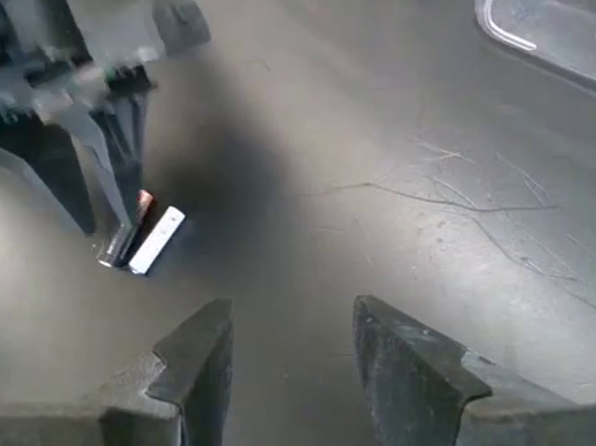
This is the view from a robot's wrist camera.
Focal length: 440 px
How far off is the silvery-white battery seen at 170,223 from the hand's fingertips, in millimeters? 156
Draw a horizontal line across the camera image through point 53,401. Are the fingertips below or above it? above
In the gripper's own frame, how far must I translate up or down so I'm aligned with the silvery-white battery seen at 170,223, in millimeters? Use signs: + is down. 23
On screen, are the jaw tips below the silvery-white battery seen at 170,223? yes
